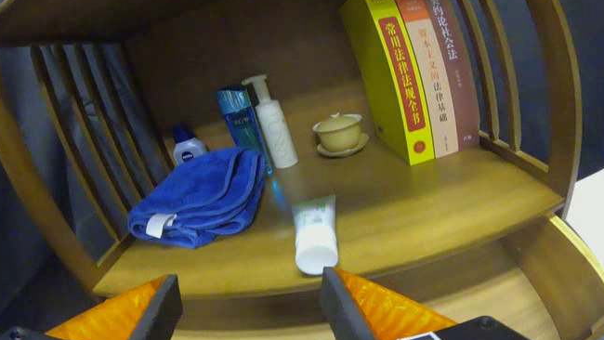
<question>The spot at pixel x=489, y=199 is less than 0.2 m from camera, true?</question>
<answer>No.</answer>
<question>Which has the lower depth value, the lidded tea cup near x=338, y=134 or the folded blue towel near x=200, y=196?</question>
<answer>folded blue towel</answer>
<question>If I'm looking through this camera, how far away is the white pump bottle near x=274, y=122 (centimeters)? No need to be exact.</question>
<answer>52</answer>
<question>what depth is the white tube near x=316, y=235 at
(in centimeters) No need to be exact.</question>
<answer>27</answer>
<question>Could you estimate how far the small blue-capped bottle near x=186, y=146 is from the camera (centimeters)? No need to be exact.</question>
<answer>53</answer>
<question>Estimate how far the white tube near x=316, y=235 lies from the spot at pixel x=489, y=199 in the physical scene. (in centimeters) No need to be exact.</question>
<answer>20</answer>
